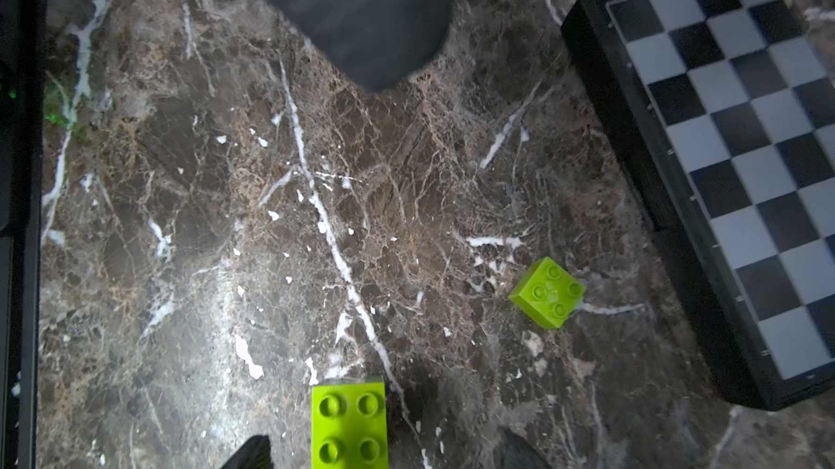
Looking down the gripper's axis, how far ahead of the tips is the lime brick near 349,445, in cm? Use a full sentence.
The approach-axis offset between the TCP and the lime brick near 349,445 is 2.2 centimeters.
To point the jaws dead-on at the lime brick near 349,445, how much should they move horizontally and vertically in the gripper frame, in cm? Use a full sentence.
The in-plane displacement from the gripper axis to the lime brick near 349,445 amounts to 1.4 centimeters to the left and 3.0 centimeters down.
